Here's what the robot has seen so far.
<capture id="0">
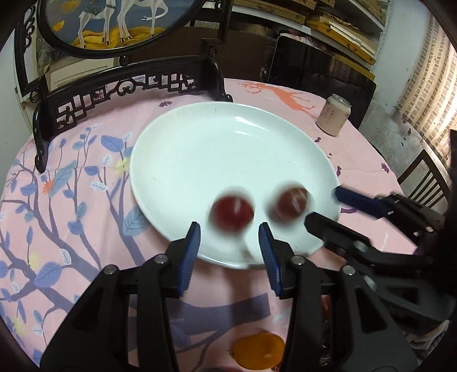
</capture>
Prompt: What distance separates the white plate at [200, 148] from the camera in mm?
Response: 233

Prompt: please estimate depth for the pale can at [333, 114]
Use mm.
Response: 324

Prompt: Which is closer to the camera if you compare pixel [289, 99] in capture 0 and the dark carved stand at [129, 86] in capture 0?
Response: dark carved stand at [129, 86] in capture 0

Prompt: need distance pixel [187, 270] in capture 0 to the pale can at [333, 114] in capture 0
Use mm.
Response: 405

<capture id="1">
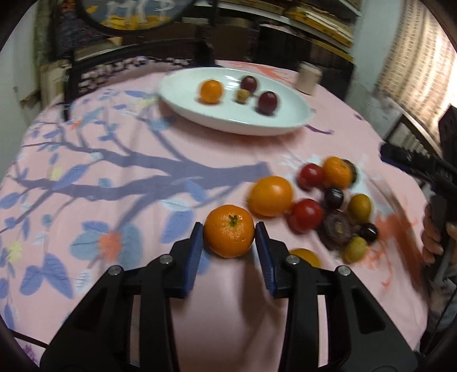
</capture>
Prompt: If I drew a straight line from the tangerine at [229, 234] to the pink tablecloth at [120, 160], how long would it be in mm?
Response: 144

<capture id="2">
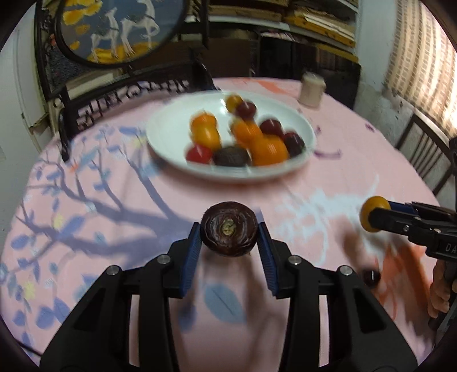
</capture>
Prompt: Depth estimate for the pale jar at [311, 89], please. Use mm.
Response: 370

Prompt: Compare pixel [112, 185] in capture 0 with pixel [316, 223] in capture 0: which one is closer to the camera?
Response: pixel [316, 223] in capture 0

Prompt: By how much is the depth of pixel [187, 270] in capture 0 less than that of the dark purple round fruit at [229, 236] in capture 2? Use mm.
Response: 28

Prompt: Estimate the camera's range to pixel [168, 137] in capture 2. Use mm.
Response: 250

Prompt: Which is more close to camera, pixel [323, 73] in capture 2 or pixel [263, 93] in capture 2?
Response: pixel [263, 93] in capture 2

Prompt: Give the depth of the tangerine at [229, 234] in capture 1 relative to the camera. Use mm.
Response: 110

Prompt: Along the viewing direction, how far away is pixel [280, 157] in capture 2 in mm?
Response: 194

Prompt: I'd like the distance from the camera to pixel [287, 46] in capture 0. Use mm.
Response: 738

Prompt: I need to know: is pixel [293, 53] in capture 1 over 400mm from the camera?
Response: yes

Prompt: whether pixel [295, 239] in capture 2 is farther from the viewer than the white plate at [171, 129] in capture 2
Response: no

